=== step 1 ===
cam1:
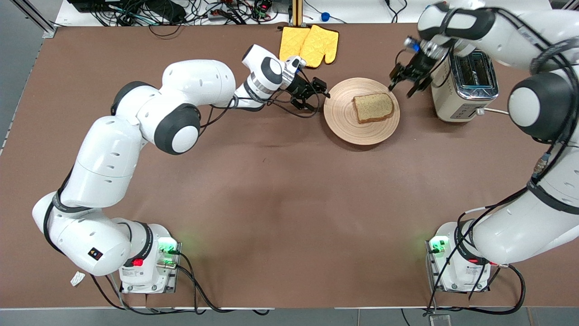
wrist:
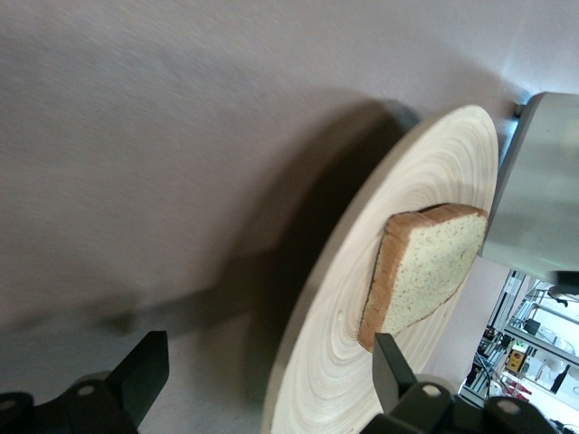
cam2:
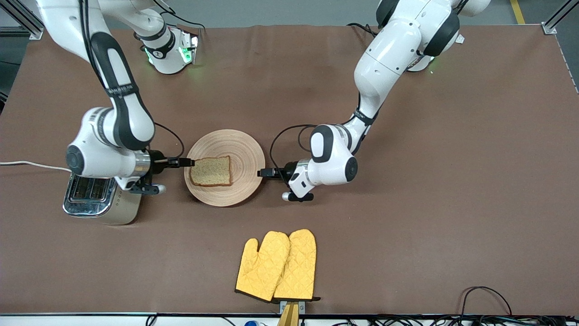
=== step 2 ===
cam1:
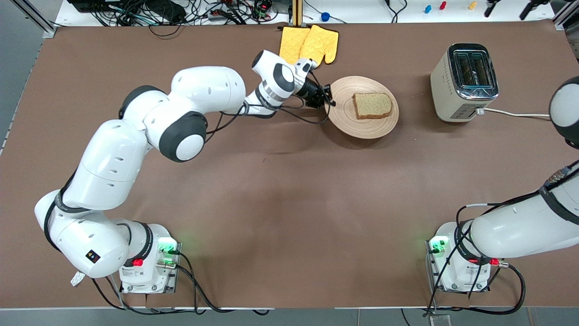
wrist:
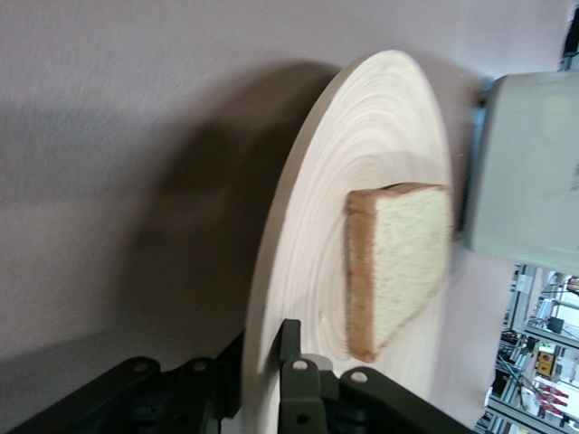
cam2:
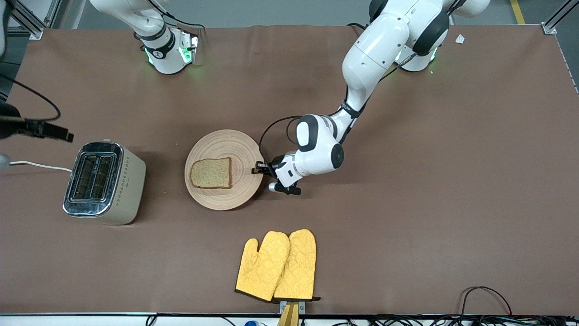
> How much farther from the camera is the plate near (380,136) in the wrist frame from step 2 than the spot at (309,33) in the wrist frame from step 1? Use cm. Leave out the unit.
7.6
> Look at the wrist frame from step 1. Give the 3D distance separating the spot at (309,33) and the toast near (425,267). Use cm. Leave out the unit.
17.7
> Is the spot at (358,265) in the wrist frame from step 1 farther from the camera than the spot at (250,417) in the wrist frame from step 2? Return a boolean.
true
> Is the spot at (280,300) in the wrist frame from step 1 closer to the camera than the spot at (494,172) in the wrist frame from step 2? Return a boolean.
true
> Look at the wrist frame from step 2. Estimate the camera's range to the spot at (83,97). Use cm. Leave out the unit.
12.0
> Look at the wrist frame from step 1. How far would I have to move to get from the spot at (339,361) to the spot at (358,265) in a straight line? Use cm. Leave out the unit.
8.4
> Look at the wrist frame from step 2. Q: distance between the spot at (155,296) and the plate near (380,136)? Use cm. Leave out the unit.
16.8
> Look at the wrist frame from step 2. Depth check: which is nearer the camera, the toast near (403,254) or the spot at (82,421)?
spot at (82,421)
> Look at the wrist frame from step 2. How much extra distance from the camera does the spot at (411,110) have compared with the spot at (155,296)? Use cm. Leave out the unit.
9.3
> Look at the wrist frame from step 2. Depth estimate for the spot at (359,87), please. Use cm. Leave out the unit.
18.9
